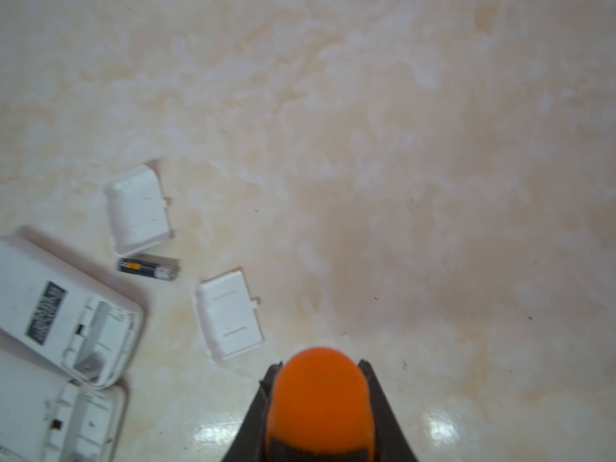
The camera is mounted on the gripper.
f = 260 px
Please estimate how far point (45, 61) lies from the screwdriver @ (320, 403).
=> Estimated: 13.0 inches.
Depth to the screwdriver @ (320, 403), please.
=> Approximately 2.6 inches.
distance from camera to point (45, 61)?
=> 9.0 inches from the camera.
Estimate depth: point (61, 117).
=> 8.6 inches or so.
Check whether point (422, 201) lies at a greater depth than point (148, 185).
=> no
I'd like the distance from the camera to point (497, 228).
=> Roughly 6.0 inches from the viewpoint.
What depth would a depth sensor at the camera report for point (293, 16)?
=> 7.5 inches, roughly.
